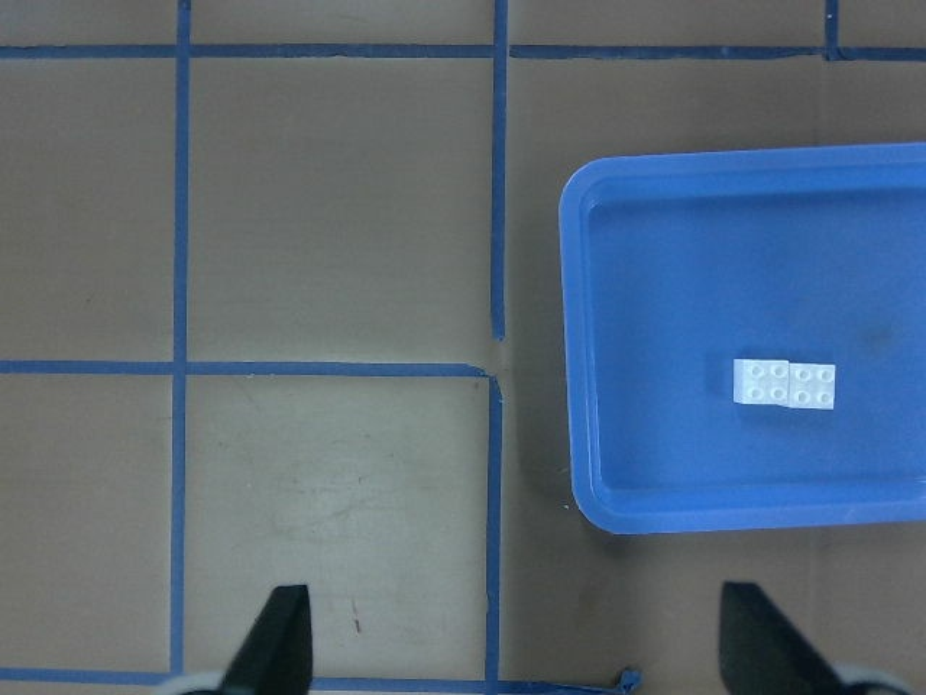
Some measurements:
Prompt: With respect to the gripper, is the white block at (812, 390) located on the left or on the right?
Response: Looks like right.

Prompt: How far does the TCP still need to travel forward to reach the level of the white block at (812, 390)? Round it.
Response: The white block at (812, 390) is 13 inches ahead.

